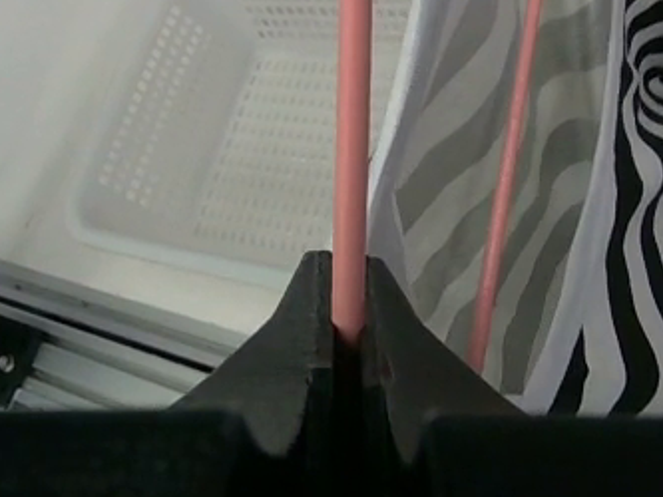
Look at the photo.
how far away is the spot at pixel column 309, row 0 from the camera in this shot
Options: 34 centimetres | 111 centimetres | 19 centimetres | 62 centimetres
62 centimetres
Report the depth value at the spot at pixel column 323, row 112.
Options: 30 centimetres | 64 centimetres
64 centimetres
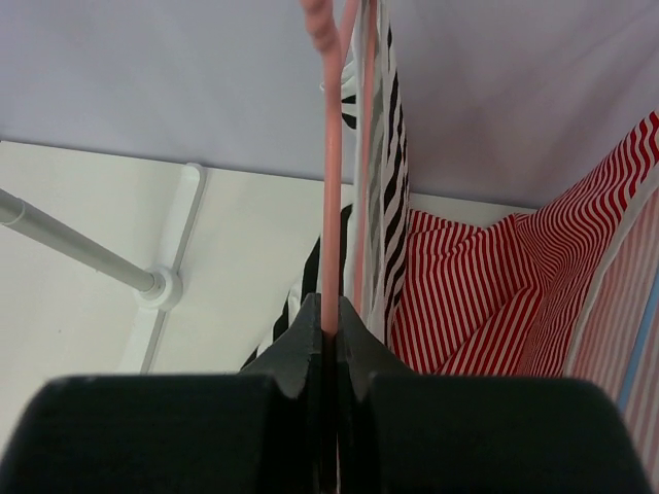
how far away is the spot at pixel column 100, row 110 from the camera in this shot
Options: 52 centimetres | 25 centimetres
52 centimetres
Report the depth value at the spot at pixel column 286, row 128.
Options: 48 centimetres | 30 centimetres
48 centimetres
